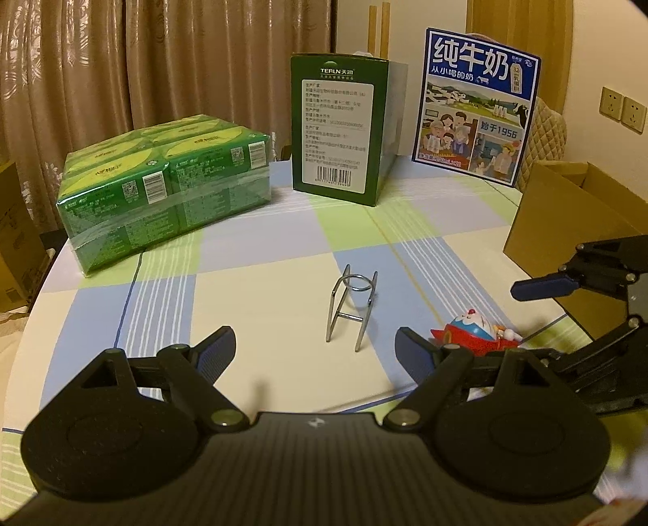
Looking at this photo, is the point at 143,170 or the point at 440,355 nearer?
the point at 440,355

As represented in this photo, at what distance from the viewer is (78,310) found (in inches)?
9.29

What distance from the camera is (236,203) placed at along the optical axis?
0.367m

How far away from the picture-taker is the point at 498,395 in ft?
0.199

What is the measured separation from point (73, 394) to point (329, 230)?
328 mm

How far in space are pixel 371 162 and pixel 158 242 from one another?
0.934 ft

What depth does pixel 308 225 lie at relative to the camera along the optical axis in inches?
14.62

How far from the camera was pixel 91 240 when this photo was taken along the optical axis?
0.844 feet

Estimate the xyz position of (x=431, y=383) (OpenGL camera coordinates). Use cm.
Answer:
(3.2, -3.5, -7.4)

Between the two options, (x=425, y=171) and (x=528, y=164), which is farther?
(x=528, y=164)

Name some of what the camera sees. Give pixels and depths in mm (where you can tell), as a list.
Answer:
- shrink-wrapped green carton pack [162,186]: 290 mm
- blue milk box [476,105]: 456 mm
- tall green box [342,129]: 363 mm
- open cardboard box [575,214]
- table [259,251]: 325 mm

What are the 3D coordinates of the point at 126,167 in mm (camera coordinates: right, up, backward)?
(-210, 100, -278)

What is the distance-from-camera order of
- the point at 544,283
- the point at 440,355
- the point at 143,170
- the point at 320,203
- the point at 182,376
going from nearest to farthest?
the point at 182,376 → the point at 440,355 → the point at 544,283 → the point at 143,170 → the point at 320,203

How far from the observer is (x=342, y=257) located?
1.057ft

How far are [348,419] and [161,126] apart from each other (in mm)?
506

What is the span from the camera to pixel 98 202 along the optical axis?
247 mm

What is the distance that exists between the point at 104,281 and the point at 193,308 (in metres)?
0.123

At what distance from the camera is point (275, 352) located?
0.744ft
